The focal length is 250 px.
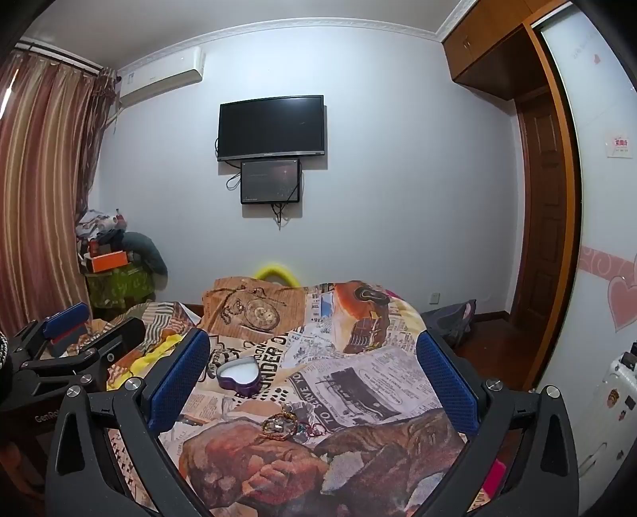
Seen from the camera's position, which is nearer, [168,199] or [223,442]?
[223,442]

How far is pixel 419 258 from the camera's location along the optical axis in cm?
167.5

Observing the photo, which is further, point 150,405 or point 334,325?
point 334,325

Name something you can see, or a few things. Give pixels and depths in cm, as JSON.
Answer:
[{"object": "tin", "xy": [238, 376], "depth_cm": 47.2}, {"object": "jewelry", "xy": [288, 426], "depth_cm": 31.3}]

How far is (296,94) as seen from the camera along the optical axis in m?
1.43

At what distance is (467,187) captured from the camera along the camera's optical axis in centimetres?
153.2

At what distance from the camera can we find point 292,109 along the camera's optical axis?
1394 mm

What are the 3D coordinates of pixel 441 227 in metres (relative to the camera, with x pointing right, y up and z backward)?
(0.956, 0.263, -1.613)

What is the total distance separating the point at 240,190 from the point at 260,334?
114.4 centimetres

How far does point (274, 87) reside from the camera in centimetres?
141.5

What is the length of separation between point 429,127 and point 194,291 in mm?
2173

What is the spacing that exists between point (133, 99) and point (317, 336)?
2.39 m

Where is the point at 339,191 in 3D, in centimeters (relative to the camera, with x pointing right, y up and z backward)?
(19.2, 47.9, -158.2)

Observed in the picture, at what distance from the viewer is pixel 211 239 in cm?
168.2

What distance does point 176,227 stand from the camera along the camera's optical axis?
1.66 metres

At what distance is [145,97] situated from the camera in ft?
4.61

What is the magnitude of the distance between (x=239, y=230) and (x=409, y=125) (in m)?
1.43

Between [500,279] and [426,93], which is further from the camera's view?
[500,279]
